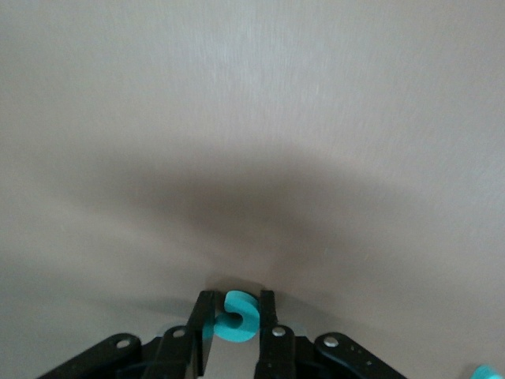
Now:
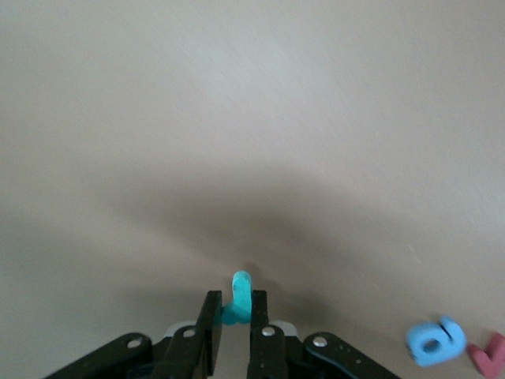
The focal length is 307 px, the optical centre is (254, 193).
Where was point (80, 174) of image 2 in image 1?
[196, 182]
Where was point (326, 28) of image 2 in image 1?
out of view
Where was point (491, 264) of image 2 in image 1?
out of view
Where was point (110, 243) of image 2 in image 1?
[234, 264]
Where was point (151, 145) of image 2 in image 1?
[286, 140]
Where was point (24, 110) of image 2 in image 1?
[122, 106]
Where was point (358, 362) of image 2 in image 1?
on the gripper
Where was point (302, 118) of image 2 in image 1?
[479, 93]
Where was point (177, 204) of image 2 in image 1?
[320, 211]
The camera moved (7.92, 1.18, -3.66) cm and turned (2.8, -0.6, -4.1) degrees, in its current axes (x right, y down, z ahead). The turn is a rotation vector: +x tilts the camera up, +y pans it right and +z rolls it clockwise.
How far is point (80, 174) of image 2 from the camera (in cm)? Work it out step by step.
In image 1: (196, 182)
Lens distortion: small
With the camera's turn undone = (196, 182) rotated by (-2.8, 0.6, 4.1) degrees = (200, 193)
Disparity in x = 200 - 80 = 120 px
Pixels from centre = 200 - 254 = -54 px
Depth = (focal length * move right - pixels from centre * move ahead) / disparity = (307 * 7.92 - (-54) * (-3.66)) / 120 = (2431.44 - 197.64) / 120 = 2233.8 / 120 = 18.6 cm
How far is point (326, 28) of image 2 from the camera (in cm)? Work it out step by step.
In image 1: out of view, so can't triangulate
Estimated depth: about 16.7 cm
